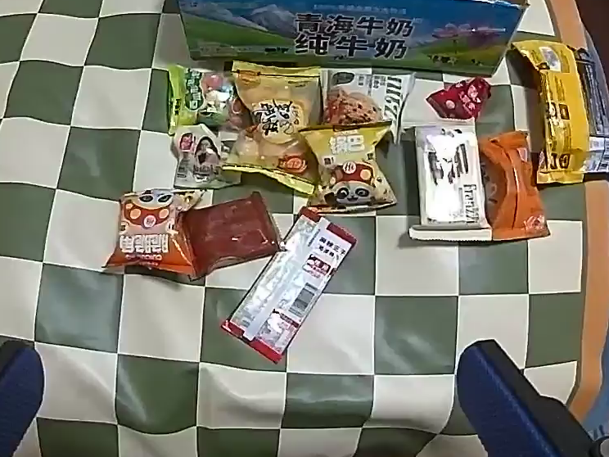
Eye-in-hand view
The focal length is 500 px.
To bring the silver-red sachet to the orange mushroom-print bag @ (152,231), is the motion to the right or to the left in the image? left
If the robot picked up the silver-red sachet, which horizontal direction would it need to carry it to reach the yellow bar packet @ (561,112)? right
Is the silver-red sachet too wide for gripper fingers that max out at 9 cm? no
In this photo, with respect to the yellow bar packet @ (561,112), does the white Franzzi wafer packet @ (447,182) appear left or right? left
Answer up or down. In the frame, which way is the silver-red sachet from the yellow bar packet @ (561,112)? down
